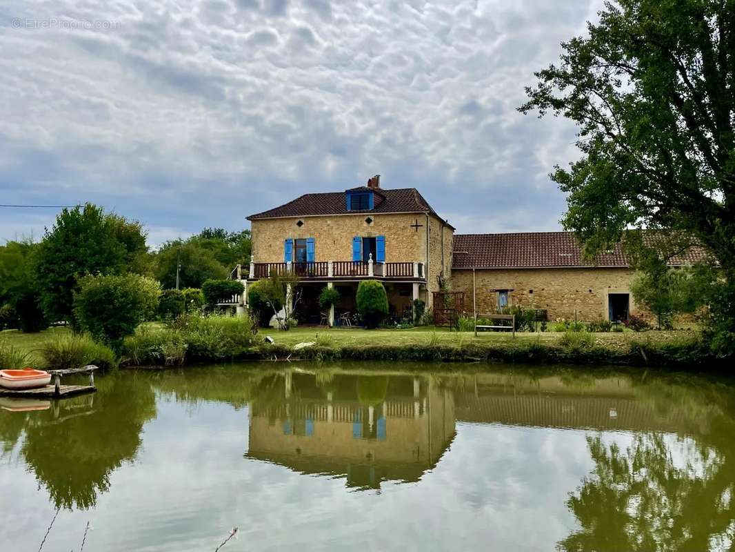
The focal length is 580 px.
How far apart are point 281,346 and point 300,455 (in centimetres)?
1034

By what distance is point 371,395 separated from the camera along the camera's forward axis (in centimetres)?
1248

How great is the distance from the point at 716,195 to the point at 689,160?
1.16m

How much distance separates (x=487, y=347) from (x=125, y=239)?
1874 cm

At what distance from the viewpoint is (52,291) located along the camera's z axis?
58.4 ft

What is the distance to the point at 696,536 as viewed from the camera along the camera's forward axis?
16.9ft

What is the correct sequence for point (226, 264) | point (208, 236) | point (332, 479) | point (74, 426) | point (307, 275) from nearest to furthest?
1. point (332, 479)
2. point (74, 426)
3. point (307, 275)
4. point (226, 264)
5. point (208, 236)

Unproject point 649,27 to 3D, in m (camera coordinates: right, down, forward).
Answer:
(6.47, -5.70, 13.41)

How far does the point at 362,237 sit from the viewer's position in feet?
86.0

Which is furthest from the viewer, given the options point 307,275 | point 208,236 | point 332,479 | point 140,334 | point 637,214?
point 208,236

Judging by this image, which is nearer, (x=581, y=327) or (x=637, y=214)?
(x=637, y=214)

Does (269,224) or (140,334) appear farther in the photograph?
(269,224)

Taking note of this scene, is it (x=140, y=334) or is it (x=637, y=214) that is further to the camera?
(x=140, y=334)

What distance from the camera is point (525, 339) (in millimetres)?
17312

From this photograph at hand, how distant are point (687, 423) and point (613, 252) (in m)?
17.4

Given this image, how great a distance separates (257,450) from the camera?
8.17m

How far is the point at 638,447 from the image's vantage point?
821cm

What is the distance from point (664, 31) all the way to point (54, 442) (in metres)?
14.6

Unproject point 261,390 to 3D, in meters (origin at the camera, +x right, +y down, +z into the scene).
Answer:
(-2.39, 2.58, 13.19)

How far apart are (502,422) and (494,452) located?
2148 millimetres

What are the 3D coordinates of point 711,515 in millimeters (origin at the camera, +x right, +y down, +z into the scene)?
(3313, 2305, 5613)

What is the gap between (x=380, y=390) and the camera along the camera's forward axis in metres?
13.0

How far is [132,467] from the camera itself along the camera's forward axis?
23.7ft
